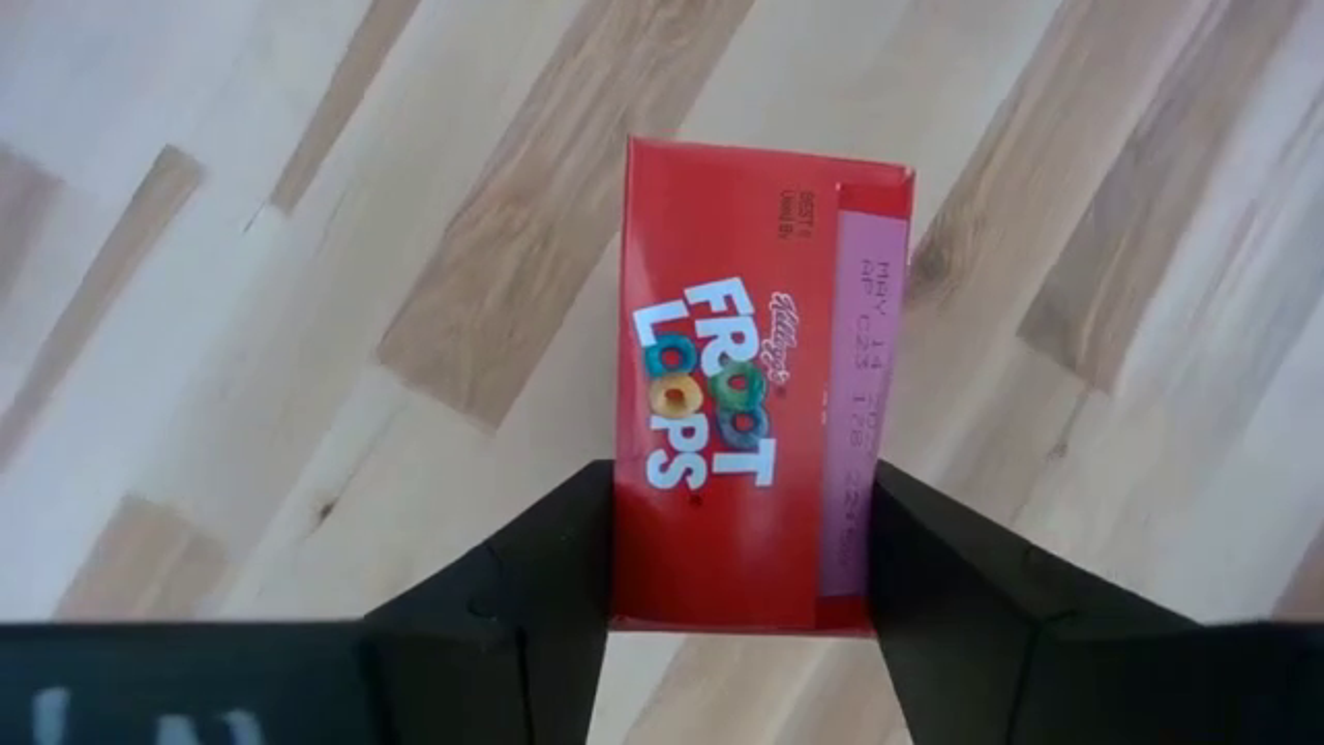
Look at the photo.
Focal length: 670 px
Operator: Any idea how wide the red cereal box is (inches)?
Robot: My estimate is 1.4 in.
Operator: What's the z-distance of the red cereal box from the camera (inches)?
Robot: 3.6 in.
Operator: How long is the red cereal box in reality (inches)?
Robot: 2.6 in end to end.
